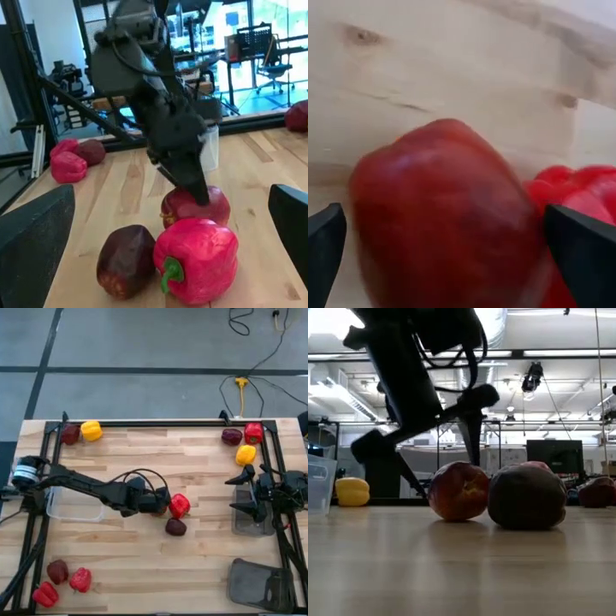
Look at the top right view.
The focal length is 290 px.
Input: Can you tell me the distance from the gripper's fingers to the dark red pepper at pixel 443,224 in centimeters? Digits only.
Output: 2.4
